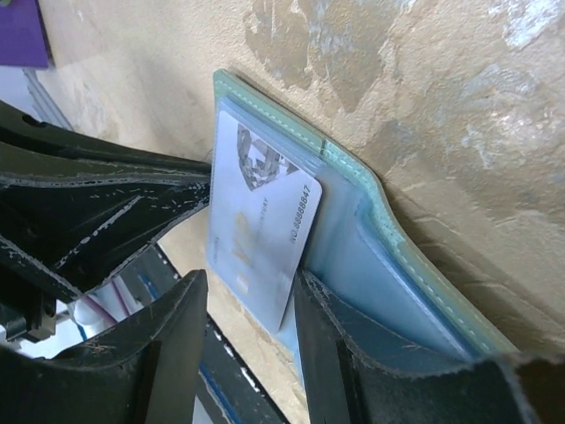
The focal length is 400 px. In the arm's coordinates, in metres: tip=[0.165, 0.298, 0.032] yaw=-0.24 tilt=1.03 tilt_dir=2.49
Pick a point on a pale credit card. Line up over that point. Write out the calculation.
Pale credit card: at (265, 200)
Where the gripper would land: (274, 268)
Error right in the image ≈ -0.005 m
Error up in the image ≈ 0.029 m
Image right, in the arm's axes = (cos(yaw), sin(yaw)) = (cos(-0.24), sin(-0.24)) = (0.971, -0.238)
Image up, in the arm's axes = (-sin(yaw), cos(yaw)) = (0.238, 0.971)
Move = error right · image right + error up · image up = -0.005 · (0.971, -0.238) + 0.029 · (0.238, 0.971) = (0.002, 0.029) m
Goal = tip + move = (0.165, 0.298) + (0.002, 0.029) = (0.167, 0.327) m
Distance to move = √(0.002² + 0.029²) = 0.029 m
Already lined up (within 0.02 m)? 0.029 ≥ 0.02, so no
